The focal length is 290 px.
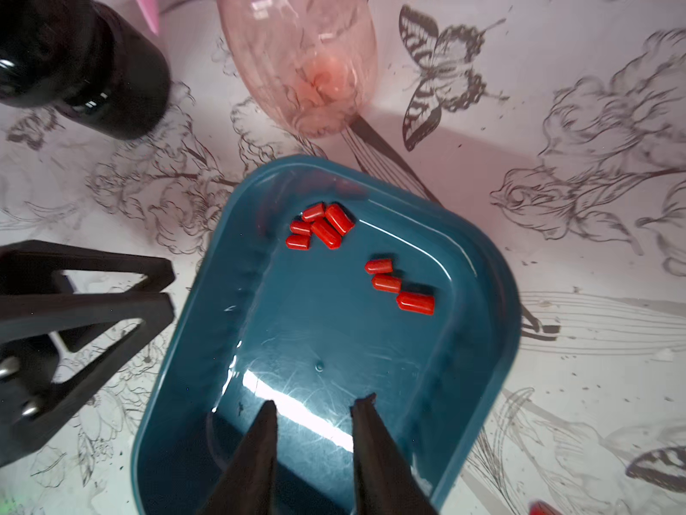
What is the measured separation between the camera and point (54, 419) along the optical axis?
11.6 centimetres

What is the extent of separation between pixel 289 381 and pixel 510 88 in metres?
0.246

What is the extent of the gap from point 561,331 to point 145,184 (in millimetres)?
343

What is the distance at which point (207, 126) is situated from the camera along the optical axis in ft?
0.793

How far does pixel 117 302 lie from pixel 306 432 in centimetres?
16.0

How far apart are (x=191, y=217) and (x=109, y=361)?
14.1 centimetres

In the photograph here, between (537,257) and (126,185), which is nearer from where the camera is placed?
(537,257)

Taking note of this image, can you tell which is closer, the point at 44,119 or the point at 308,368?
the point at 308,368

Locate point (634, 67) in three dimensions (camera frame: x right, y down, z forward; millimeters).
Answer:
(172, -105, 188)

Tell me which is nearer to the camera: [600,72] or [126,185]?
[600,72]

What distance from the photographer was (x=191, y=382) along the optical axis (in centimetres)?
20.0

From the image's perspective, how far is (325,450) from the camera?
0.218 metres

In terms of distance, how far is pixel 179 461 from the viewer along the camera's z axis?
206mm

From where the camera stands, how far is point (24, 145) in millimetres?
287

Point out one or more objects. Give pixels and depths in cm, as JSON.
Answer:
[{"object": "storage box", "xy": [313, 330], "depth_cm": 21.9}]

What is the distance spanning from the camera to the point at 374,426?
0.081 meters

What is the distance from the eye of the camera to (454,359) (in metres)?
0.191

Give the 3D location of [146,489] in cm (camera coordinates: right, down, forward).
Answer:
(-12.8, 14.1, 17.9)
